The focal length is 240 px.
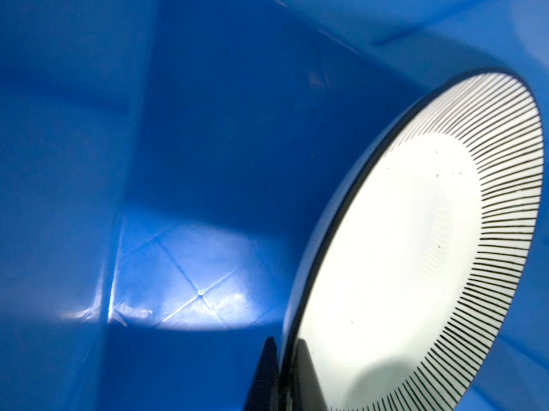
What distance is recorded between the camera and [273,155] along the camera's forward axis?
4.77 inches

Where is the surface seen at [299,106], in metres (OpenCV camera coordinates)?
(0.012, -0.045, 0.119)

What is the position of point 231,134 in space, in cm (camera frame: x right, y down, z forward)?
(-1.9, -3.0, 11.2)

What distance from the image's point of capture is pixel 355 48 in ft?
0.385

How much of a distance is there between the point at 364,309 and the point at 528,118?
0.126 metres

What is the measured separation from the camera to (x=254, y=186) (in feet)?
0.402

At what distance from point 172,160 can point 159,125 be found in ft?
0.046

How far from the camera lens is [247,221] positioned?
12.6 cm

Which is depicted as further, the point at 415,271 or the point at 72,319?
the point at 415,271

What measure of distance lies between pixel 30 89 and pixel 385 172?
0.138 metres

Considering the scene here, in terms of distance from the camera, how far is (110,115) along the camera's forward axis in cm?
9.3

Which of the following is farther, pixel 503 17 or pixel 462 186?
pixel 462 186

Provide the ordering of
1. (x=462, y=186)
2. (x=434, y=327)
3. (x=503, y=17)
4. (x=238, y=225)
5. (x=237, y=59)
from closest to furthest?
1. (x=503, y=17)
2. (x=237, y=59)
3. (x=238, y=225)
4. (x=462, y=186)
5. (x=434, y=327)

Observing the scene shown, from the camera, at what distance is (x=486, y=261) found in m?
0.171

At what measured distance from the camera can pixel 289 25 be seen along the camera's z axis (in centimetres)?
10.7

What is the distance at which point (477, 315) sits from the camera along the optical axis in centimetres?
17.2

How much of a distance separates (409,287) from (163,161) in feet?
0.534

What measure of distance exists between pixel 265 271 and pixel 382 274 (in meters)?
0.069

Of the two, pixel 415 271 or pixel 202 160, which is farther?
pixel 415 271

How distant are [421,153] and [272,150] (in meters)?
0.076

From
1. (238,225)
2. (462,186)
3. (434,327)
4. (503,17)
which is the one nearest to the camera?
(503,17)

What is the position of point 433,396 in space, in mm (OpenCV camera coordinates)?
(108, 122, 161)

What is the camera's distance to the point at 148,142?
0.102 metres
